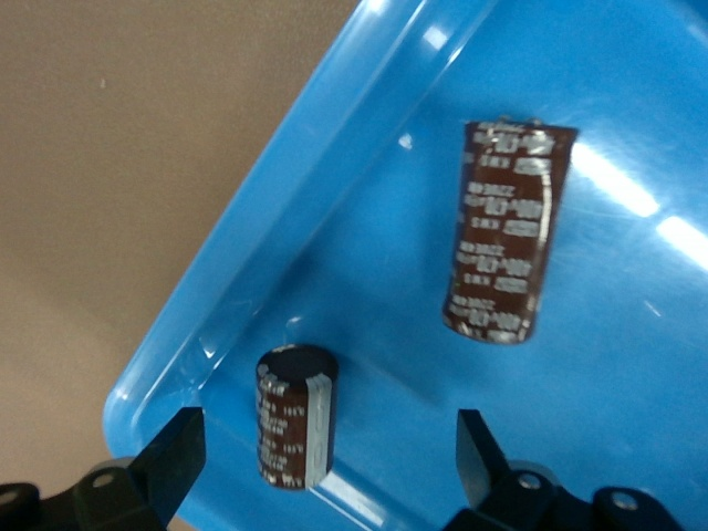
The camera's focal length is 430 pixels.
Question: If the dark round capacitor seen at x=295, y=375 were nudged slightly to the right from the camera's view, would the dark round capacitor seen at x=295, y=375 and the dark-brown cylindrical capacitor seen at x=514, y=168 end up closer together or further apart?
Answer: Closer together.

Question: If the dark round capacitor seen at x=295, y=375 were nudged slightly to the left from the camera's view, would the dark round capacitor seen at x=295, y=375 and the dark-brown cylindrical capacitor seen at x=514, y=168 end up closer together or further apart?
Answer: Further apart.

